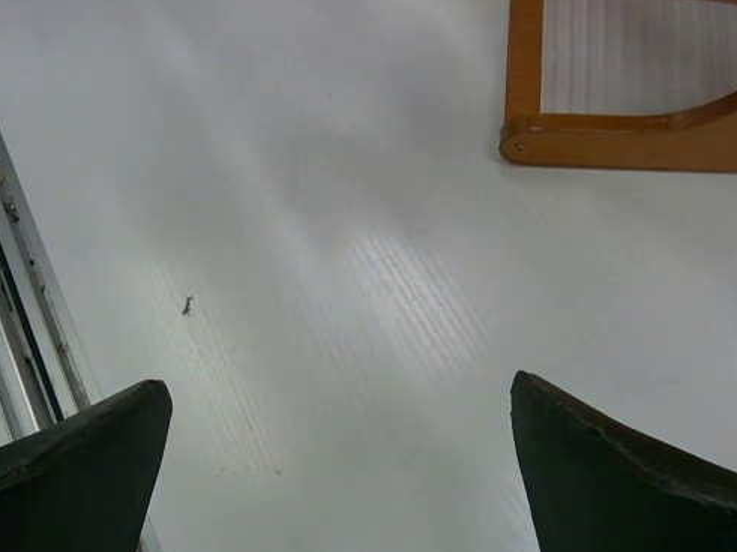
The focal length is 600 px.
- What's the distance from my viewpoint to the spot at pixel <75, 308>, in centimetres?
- 36.9cm.
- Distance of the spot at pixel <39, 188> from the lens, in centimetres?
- 40.1cm.
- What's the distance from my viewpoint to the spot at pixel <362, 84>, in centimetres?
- 39.3cm.
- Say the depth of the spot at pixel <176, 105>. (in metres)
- 0.407m.
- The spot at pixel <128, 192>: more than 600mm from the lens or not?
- No.
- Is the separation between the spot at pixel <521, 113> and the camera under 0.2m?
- No.
